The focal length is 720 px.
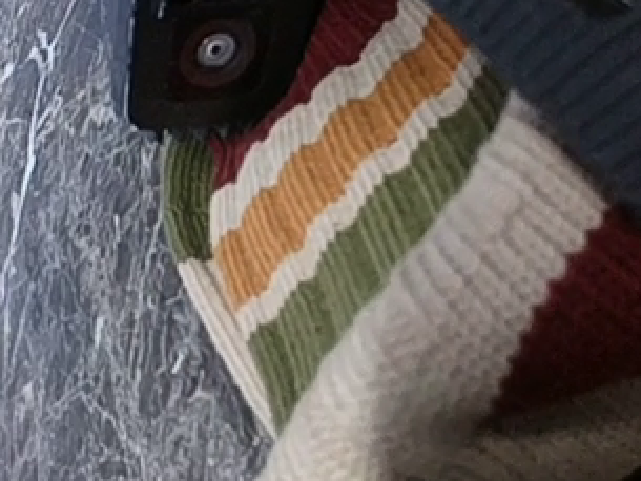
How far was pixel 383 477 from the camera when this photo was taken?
0.064m

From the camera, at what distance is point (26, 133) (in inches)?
10.36

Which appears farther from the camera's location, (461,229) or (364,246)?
(364,246)

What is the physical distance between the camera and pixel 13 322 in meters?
0.240

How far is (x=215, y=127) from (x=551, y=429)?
0.097 m

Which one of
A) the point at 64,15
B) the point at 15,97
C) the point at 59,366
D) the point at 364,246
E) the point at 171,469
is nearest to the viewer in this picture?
the point at 364,246

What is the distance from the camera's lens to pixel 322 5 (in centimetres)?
13.2

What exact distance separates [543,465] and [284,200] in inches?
2.96

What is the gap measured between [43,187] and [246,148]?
12.9 cm

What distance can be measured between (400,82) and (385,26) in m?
0.014

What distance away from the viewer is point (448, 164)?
4.09 inches

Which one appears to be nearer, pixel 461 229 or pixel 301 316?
pixel 461 229

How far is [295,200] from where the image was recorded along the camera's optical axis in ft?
0.408

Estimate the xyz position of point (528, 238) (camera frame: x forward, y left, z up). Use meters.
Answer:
(0.053, -0.016, 0.000)

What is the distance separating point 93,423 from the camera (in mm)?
191

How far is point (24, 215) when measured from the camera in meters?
0.248

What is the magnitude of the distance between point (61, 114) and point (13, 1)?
0.382 ft

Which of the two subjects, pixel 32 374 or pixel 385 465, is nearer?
pixel 385 465

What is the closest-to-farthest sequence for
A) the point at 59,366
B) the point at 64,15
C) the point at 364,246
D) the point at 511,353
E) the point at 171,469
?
1. the point at 511,353
2. the point at 364,246
3. the point at 171,469
4. the point at 59,366
5. the point at 64,15

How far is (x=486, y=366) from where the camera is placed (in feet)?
0.186

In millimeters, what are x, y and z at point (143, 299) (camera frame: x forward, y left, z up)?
(182, 45, -16)

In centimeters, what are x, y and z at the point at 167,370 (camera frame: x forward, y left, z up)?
(17.0, 3.7, -3.2)
